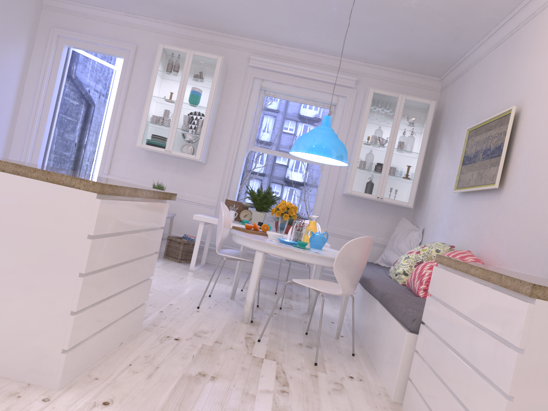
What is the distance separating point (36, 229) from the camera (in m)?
1.89

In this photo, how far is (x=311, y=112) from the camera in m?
6.27

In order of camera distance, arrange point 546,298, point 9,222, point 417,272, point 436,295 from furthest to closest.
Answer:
point 417,272
point 436,295
point 9,222
point 546,298

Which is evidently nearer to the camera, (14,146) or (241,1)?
(241,1)

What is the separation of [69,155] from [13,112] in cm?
94

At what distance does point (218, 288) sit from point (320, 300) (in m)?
1.22

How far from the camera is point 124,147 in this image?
20.4 ft

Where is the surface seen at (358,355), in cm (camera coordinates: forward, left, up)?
(337, -60, -106)

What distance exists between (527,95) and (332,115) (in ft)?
9.76

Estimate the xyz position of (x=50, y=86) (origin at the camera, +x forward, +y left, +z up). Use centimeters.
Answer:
(632, 297, 158)

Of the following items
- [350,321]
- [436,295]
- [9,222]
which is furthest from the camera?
[350,321]

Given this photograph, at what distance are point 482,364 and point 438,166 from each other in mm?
3985

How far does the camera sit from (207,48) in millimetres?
6185

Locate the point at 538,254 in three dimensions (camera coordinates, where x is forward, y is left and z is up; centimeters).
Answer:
(287, -159, -30)

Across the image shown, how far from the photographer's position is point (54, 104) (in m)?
6.40

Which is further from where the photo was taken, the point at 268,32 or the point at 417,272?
the point at 268,32

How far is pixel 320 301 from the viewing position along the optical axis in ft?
16.9

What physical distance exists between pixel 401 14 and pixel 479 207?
1.97 m

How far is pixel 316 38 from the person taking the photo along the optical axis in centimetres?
559

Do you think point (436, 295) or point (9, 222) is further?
point (436, 295)

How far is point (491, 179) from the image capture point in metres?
3.67

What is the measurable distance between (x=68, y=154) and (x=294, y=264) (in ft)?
11.8

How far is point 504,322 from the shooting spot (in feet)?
5.39
